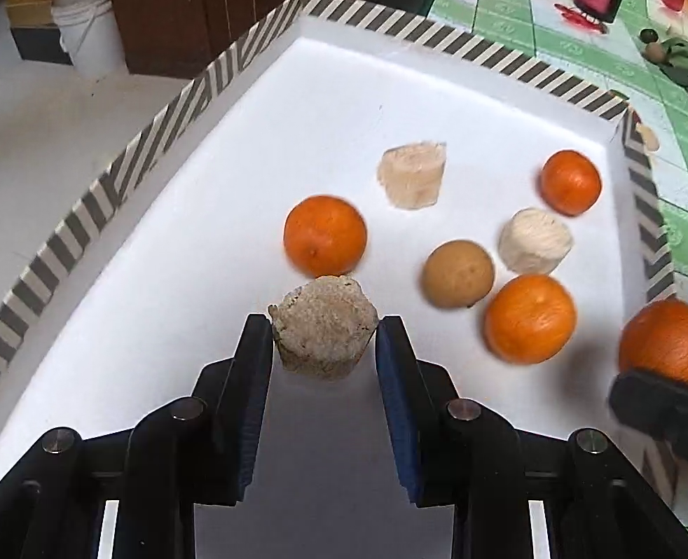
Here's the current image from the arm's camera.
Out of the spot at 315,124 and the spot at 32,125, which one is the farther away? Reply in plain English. Measured from the camera, the farther of the spot at 315,124 and the spot at 32,125 is the spot at 32,125.
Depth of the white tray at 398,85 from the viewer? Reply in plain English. The range from the camera to the white tray at 398,85 is 23.7 centimeters.
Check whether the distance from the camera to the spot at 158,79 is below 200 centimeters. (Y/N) Y
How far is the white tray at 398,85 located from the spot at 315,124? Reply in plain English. The real-world distance between the white tray at 398,85 and the spot at 315,124 is approximately 6.4 centimeters.
